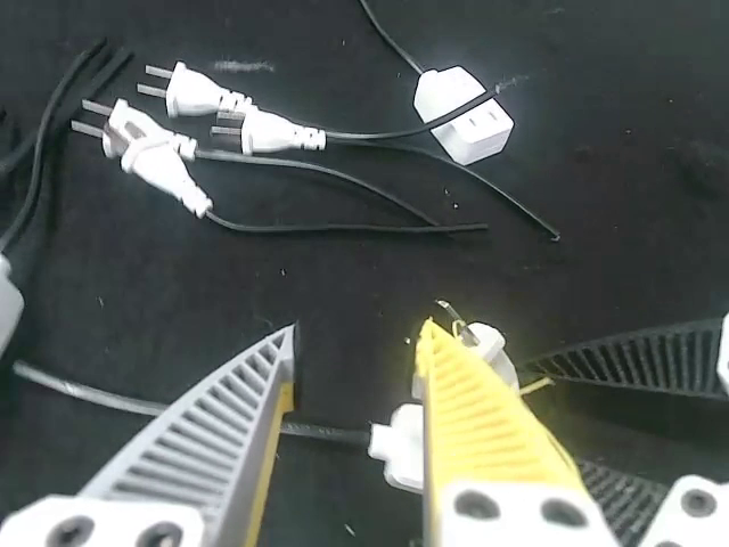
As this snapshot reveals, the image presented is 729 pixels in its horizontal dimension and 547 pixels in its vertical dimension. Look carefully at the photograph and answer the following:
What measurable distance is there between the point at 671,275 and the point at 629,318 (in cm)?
3.7

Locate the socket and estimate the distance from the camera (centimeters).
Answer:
(449, 94), 26.1 centimeters

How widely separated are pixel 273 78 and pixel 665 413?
0.24m

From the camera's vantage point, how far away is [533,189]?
265 millimetres

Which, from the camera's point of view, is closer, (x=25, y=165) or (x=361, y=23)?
(x=25, y=165)

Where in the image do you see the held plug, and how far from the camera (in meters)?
(395,448), 0.183 meters

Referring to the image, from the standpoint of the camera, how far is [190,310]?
0.696 feet

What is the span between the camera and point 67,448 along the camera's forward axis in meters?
0.18

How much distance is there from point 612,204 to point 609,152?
0.118ft

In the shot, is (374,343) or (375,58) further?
(375,58)

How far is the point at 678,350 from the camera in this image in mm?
118

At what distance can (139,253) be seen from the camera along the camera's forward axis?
222mm

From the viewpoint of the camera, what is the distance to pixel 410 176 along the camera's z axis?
0.26 metres

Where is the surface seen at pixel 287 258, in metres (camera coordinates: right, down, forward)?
(-0.028, -0.003, 0.229)

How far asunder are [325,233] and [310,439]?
91 mm

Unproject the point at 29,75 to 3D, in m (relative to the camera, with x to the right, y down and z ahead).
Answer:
(-0.163, -0.095, 0.262)

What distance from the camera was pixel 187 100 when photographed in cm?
25.1

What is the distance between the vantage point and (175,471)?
0.08 meters

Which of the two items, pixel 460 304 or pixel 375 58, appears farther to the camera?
pixel 375 58
